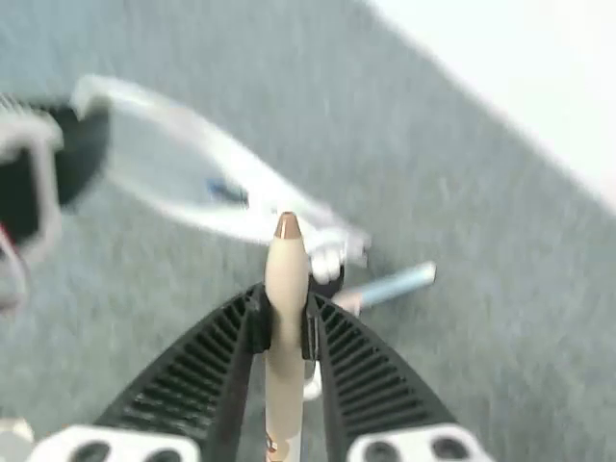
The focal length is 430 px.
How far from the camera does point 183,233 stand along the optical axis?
379mm

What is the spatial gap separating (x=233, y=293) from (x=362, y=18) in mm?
357

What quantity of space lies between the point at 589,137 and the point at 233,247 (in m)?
0.353

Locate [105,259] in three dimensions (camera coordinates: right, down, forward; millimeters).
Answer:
(-176, 23, 364)

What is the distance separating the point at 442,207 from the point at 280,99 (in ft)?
0.664

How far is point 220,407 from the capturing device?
8.7 cm

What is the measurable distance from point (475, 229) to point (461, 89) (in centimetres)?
16.7

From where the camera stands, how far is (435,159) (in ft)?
1.471

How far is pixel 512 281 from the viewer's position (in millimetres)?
382

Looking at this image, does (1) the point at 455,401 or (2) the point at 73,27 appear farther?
(2) the point at 73,27

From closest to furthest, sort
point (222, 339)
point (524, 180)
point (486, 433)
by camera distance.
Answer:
1. point (222, 339)
2. point (486, 433)
3. point (524, 180)

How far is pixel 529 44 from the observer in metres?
0.406

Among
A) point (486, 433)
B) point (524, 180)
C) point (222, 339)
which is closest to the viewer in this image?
point (222, 339)

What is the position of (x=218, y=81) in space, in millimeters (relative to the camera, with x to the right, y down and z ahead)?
(-104, -160, 462)

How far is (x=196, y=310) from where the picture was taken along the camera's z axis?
1.154 ft

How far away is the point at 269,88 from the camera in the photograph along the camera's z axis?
46.6cm

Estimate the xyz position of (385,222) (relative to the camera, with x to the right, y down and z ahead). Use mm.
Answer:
(65, -8, 410)

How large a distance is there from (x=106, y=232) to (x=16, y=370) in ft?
0.403

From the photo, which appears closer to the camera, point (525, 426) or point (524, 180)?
point (525, 426)

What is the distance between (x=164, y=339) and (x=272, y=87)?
28.1 centimetres

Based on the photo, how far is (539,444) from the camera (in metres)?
0.328

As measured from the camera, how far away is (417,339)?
354mm

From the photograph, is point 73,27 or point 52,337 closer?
point 52,337
